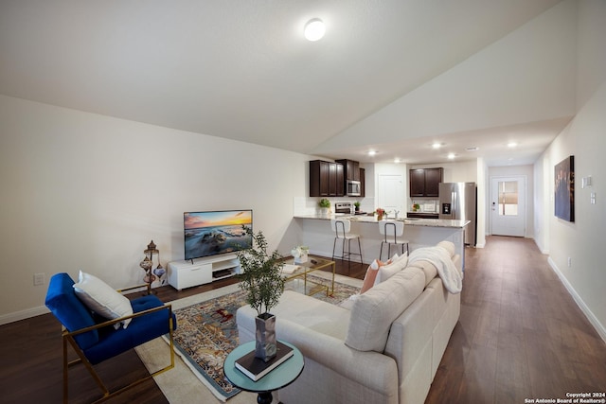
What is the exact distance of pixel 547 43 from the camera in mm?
3529

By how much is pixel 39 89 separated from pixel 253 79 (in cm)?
240

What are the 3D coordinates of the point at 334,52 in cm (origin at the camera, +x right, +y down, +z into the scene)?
(41, -193, 342)

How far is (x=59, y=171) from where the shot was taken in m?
3.28

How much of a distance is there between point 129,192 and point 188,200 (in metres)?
0.88

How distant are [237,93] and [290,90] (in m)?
0.78

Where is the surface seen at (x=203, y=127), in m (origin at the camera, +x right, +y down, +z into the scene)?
(-1.67, -1.25, 4.43)

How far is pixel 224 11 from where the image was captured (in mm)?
2605

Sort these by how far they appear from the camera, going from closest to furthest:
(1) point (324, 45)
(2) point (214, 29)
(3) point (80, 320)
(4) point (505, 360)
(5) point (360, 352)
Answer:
(5) point (360, 352) → (3) point (80, 320) → (4) point (505, 360) → (2) point (214, 29) → (1) point (324, 45)

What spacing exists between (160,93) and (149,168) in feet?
3.87

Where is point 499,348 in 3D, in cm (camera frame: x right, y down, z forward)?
(182, 136, 245)

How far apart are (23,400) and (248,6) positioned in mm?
3715

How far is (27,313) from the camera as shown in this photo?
314 centimetres

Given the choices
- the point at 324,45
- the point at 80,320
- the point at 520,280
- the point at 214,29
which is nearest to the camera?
the point at 80,320

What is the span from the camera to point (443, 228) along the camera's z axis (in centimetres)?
464

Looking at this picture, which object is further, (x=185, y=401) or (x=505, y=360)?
(x=505, y=360)

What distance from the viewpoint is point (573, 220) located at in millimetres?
3609

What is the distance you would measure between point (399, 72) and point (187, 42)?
2.96 meters

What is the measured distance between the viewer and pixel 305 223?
6445 millimetres

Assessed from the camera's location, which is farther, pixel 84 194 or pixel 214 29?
pixel 84 194

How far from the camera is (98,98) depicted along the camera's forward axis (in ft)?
10.7

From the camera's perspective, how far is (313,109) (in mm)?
4594

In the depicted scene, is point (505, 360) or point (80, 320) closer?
point (80, 320)
